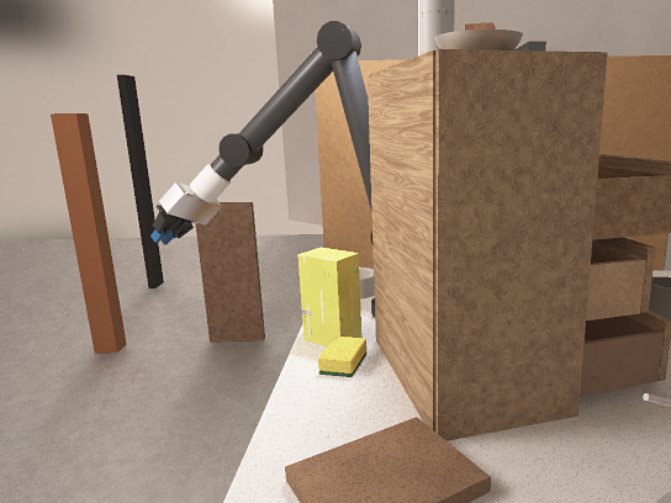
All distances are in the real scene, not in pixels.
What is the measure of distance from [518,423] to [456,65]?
1.529 ft

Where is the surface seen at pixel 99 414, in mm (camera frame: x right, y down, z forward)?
(-979, 687, 2325)

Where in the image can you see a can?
(434, 5)

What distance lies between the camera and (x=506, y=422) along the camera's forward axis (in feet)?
2.211

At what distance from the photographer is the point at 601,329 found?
84.9 cm

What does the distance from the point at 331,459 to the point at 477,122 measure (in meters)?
0.426

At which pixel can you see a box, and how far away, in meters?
(384, 486), 0.564 meters

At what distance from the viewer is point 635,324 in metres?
0.762

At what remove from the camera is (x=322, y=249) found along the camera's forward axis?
0.997 metres

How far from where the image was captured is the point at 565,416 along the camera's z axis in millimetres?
688

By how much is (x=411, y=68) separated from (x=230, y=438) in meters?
1.790

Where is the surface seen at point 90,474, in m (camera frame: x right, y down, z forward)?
(-0.845, 0.778, 1.935)

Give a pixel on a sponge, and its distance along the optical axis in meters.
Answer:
[342,356], 0.860 meters

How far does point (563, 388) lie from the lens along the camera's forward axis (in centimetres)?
67.6

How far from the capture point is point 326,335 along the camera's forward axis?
97.0 centimetres

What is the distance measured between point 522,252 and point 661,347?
308 mm

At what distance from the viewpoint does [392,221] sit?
2.579ft
